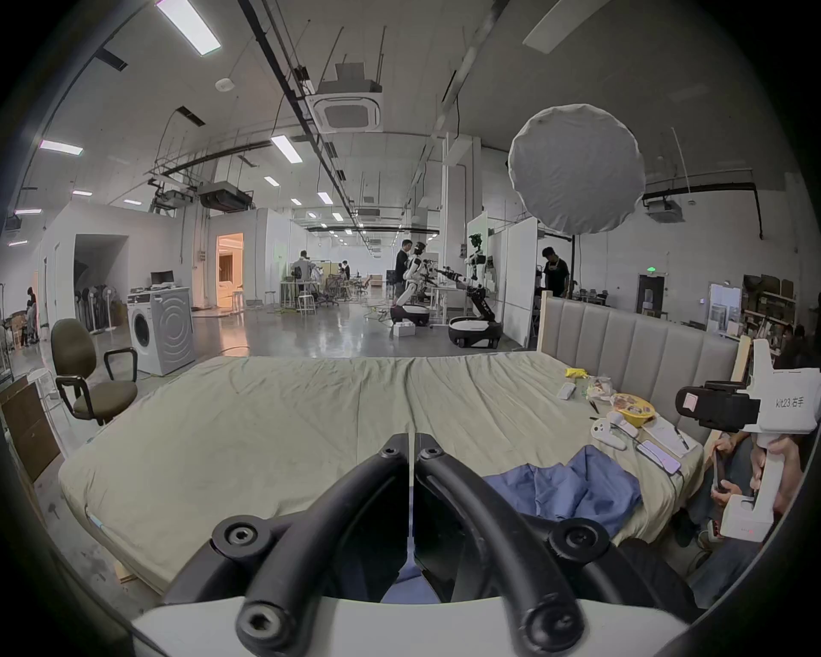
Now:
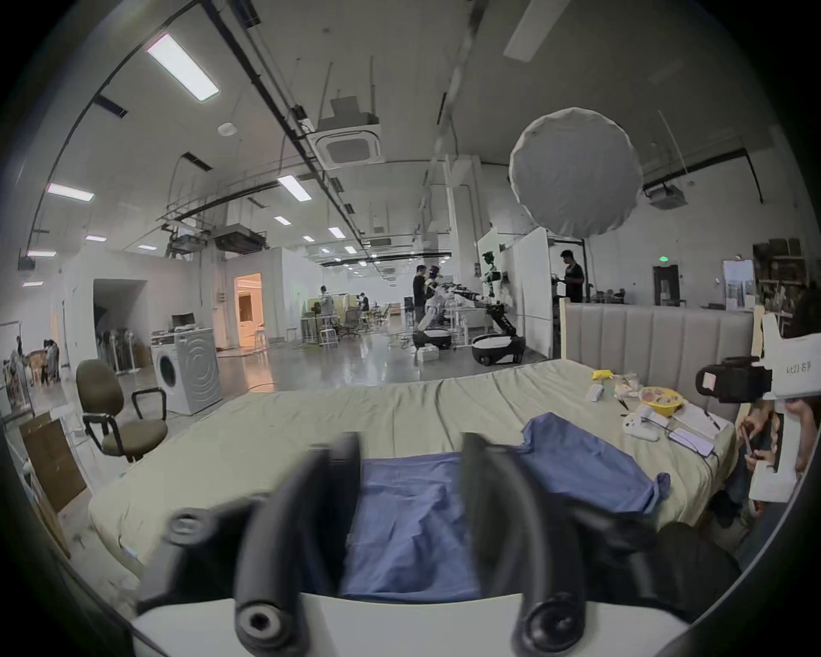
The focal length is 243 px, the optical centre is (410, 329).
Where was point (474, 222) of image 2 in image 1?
[466, 203]
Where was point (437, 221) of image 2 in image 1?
[428, 197]
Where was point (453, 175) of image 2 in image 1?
[451, 153]
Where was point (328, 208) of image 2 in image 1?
[319, 172]
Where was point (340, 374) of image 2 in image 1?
[315, 341]
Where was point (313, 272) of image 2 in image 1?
[297, 236]
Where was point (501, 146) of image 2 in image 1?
[504, 131]
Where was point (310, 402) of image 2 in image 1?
[278, 370]
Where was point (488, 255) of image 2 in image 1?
[475, 238]
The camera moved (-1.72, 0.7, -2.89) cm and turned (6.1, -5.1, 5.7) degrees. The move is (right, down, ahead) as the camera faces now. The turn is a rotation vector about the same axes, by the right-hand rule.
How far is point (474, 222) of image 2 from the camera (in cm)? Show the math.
Same point in image 1: (466, 203)
Lens distortion: too large to triangulate
Depth ~ 604.0 cm
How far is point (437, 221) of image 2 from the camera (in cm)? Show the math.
Same point in image 1: (428, 197)
Lens distortion: too large to triangulate
Depth ~ 732.1 cm
